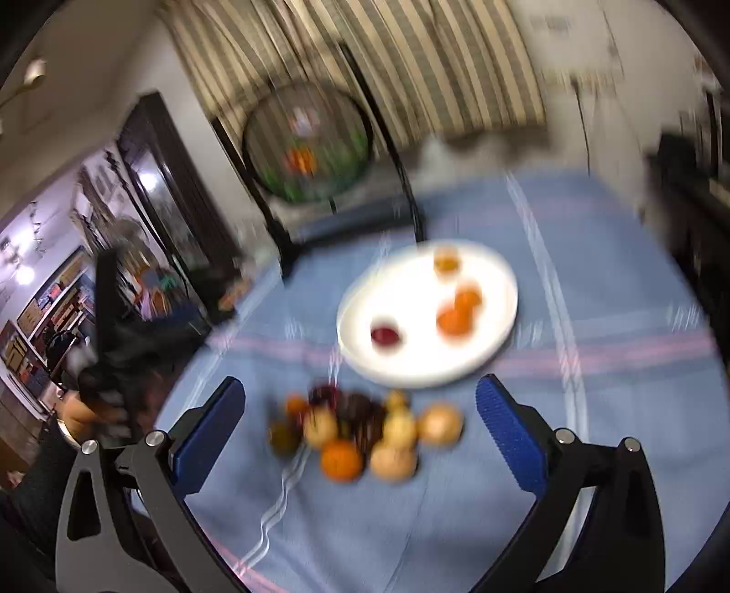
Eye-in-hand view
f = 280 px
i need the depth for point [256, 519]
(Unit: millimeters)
239 mm
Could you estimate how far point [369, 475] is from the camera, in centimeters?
25.4 cm
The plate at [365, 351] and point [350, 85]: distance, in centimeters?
93.6 cm
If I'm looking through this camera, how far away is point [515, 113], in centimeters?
71.4 cm
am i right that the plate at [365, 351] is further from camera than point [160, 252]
No
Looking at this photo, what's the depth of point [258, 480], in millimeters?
286 mm
